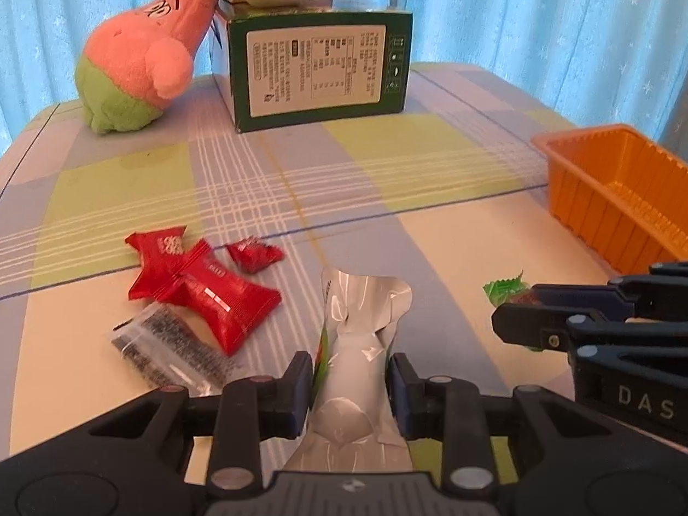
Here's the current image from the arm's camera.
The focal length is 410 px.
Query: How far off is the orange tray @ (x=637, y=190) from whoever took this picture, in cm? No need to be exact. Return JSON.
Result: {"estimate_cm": 39}
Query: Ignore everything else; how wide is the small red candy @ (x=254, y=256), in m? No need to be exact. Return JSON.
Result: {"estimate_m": 0.03}
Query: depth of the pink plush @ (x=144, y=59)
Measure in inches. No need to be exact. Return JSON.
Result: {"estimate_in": 14}
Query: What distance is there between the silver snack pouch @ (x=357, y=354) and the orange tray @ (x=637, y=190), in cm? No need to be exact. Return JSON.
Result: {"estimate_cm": 43}
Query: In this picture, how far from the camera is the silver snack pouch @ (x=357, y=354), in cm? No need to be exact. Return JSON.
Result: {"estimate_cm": 14}
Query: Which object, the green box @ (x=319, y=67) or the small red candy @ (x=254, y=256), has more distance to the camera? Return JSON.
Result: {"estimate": "green box"}
